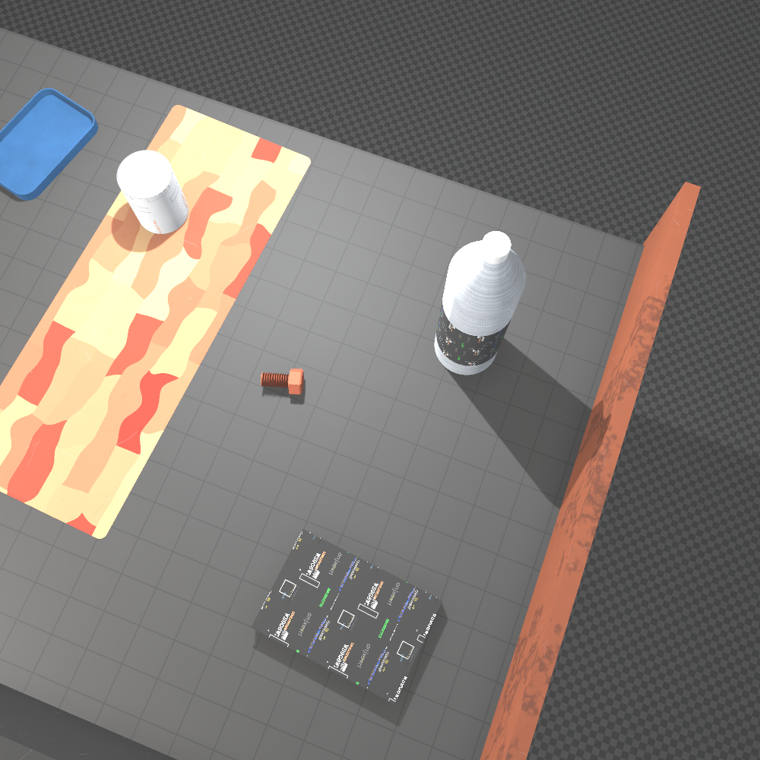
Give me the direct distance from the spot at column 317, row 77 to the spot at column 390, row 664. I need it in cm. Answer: 175.8 cm.
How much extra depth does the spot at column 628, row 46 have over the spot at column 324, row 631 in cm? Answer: 130.4 cm.
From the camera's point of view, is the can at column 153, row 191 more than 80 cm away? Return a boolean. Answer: True
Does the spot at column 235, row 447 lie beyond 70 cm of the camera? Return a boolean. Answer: True
